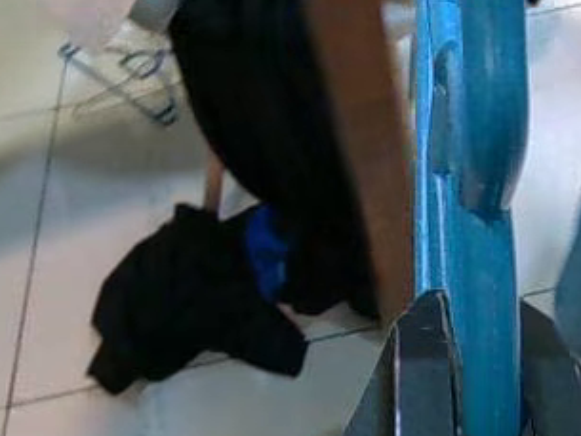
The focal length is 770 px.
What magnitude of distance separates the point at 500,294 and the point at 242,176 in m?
0.827

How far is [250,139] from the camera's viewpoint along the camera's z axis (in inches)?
33.41

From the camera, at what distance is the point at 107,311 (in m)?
1.050

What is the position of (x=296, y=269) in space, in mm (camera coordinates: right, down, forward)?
(9, 66, 990)

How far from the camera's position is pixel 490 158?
73 millimetres

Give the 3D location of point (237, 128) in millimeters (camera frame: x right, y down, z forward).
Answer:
(-55, -96, 841)

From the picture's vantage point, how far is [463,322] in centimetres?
7.8

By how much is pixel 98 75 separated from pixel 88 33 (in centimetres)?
106.5

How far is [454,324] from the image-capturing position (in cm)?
8.0

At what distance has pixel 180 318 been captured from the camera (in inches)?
39.35

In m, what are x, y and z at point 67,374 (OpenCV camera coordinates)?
(-0.283, 0.202, 1.046)

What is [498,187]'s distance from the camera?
76mm

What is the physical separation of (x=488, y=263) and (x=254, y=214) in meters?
0.998

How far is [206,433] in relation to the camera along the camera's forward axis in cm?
93.8

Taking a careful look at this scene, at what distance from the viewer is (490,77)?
0.071 meters

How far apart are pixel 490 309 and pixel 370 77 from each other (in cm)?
41.0

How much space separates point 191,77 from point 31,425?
1.603 ft
